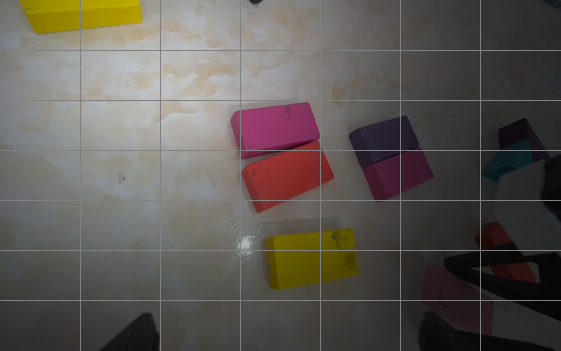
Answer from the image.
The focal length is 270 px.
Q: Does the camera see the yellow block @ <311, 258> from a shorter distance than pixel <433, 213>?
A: yes
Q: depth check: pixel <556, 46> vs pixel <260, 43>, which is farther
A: Pixel <556, 46> is the farther one.
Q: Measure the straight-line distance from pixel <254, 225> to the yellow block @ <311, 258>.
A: About 43mm, straight-line.
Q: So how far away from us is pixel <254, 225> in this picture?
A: Maybe 181mm.
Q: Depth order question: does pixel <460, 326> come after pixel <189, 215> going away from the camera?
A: yes
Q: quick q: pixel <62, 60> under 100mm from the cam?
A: no
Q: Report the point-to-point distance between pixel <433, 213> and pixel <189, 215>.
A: Estimated: 209mm.
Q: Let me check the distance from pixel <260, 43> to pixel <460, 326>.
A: Roughly 259mm in a straight line.
